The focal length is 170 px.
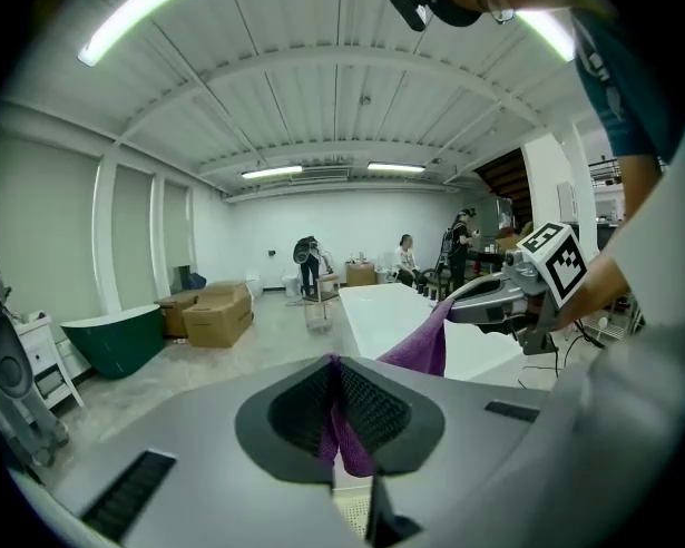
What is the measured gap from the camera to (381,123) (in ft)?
7.11

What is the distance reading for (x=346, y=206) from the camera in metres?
4.51

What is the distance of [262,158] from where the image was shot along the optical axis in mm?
2568

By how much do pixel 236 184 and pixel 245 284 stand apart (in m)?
3.31

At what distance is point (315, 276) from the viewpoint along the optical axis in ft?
11.78

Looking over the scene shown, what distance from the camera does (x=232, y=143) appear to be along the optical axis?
2.17 meters

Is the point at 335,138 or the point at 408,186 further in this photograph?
the point at 408,186

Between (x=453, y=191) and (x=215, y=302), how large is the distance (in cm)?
640.8

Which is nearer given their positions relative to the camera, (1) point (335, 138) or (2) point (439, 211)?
(1) point (335, 138)

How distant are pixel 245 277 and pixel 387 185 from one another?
4.72 metres

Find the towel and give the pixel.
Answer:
(419, 345)

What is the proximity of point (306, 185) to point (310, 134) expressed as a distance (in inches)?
63.78

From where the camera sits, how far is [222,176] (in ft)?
10.39

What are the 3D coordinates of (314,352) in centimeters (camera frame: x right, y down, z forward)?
(-29.2, 83.0, 166.8)

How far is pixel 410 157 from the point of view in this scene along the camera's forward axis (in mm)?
3202

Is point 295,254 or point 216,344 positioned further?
point 295,254

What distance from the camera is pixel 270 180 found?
154.66 inches

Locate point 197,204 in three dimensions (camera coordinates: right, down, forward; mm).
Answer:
(-3191, -1540, 2863)
